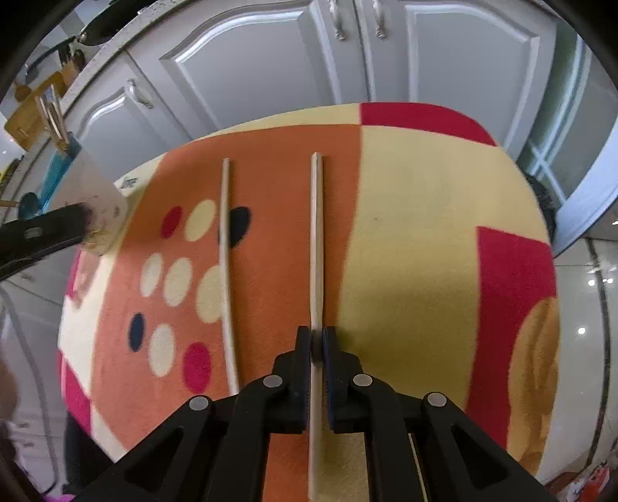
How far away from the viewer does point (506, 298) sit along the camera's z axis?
108mm

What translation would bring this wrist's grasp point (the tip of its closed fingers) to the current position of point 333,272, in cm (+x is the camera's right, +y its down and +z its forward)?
(1.2, -3.7, 1.2)

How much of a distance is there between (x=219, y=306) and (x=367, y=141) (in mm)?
174

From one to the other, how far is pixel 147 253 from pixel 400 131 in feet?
0.859

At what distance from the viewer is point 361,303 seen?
0.431ft

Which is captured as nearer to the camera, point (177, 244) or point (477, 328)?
point (477, 328)

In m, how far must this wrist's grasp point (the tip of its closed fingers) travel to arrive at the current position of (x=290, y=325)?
0.017

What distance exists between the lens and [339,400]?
0.072 m

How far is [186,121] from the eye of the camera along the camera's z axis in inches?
17.04

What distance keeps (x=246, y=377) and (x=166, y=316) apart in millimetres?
85

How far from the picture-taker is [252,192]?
182 mm

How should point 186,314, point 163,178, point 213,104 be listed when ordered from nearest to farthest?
point 186,314, point 163,178, point 213,104

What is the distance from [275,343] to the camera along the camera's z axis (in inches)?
5.30

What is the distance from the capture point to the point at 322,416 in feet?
0.374

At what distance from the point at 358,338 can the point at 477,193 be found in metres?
0.135

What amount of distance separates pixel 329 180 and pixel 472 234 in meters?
0.108

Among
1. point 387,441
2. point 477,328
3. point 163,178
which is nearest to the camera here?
point 387,441

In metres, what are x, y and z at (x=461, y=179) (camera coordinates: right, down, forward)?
(0.112, -0.071, 0.142)

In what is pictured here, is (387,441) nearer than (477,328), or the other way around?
(387,441)

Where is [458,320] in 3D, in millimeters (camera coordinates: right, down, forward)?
(82, 26, 114)

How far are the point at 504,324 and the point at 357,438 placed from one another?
10.7 centimetres

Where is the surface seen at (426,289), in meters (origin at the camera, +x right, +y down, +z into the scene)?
(0.066, 0.009, 0.125)

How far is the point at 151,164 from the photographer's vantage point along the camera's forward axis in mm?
263

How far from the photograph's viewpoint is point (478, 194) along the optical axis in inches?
5.32

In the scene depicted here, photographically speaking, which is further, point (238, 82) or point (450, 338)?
point (238, 82)

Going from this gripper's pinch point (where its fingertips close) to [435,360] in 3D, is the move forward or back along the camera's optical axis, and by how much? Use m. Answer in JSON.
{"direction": "back", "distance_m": 0.019}

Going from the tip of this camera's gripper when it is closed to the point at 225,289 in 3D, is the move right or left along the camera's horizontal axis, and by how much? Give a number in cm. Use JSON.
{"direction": "left", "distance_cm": 5.8}
